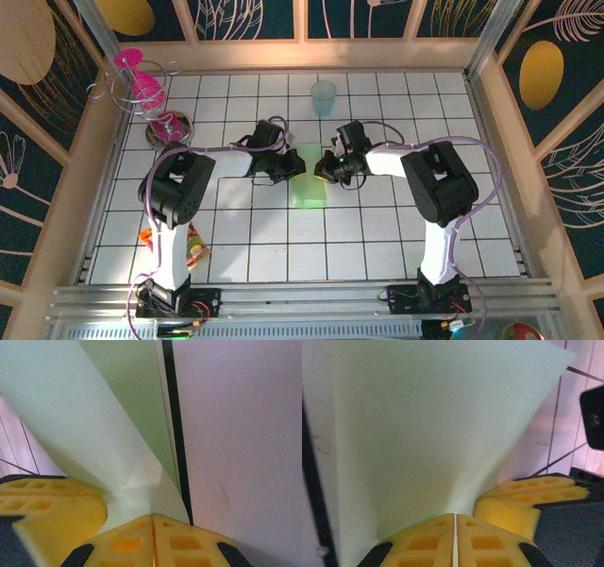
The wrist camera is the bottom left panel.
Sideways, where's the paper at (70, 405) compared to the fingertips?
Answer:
Left 48 mm
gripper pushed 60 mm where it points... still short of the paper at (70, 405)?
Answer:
No
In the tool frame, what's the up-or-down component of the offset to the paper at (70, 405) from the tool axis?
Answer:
Up 50 mm
